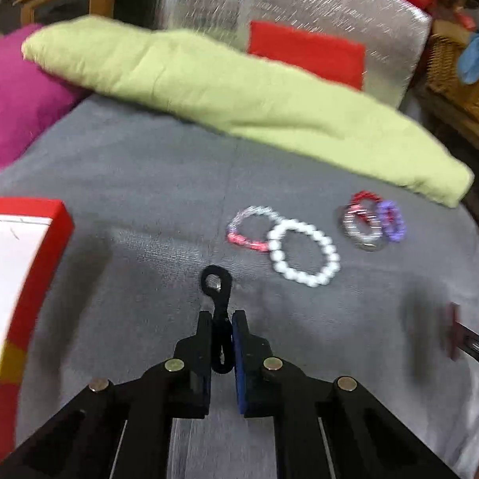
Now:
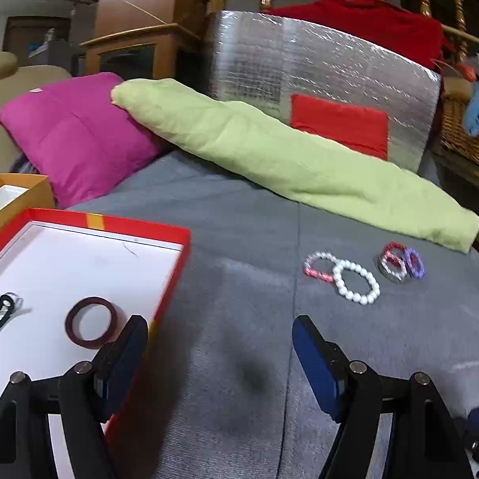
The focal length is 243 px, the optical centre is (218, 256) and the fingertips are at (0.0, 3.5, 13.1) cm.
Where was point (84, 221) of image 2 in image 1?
out of view
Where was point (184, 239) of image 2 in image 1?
[60, 212]
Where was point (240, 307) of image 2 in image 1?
[127, 295]
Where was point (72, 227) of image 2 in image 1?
out of view
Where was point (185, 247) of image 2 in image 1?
[54, 224]
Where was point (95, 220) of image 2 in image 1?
out of view
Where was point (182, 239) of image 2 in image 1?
[59, 212]
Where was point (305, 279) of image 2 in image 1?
[227, 249]
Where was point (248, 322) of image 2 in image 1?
[135, 317]
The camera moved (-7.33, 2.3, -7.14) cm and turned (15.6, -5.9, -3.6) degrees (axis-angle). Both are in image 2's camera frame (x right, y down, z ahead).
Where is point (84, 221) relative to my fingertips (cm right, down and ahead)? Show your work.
Match in image 1: out of view, so can't triangulate
Depth by eye ~ 26.6 cm
Right of the camera ~ -16.5 cm
Down from the camera ~ -4.3 cm
Offset = (right, down, depth) - fingertips = (-16.5, -4.3, 26.6) - (0.0, 3.5, 13.1) = (-16.5, -7.8, 13.5) cm
Would the fingertips close on that exact spot? no
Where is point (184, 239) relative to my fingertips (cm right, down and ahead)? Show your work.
Match in image 1: (60, 212)
Lens distortion: too large to triangulate
Depth by eye ~ 25.2 cm
Right of the camera = (x - centre x) * depth / focal length = (184 - 218) * 25.2 / 243 = -3.5 cm
Down from the camera = (y - centre y) * depth / focal length = (239 - 256) * 25.2 / 243 = -1.8 cm
Offset = (right, down, depth) - fingertips = (-3.5, -1.8, 25.2) - (0.0, 3.5, 13.1) = (-3.5, -5.3, 12.1) cm
Would the fingertips close on that exact spot? no
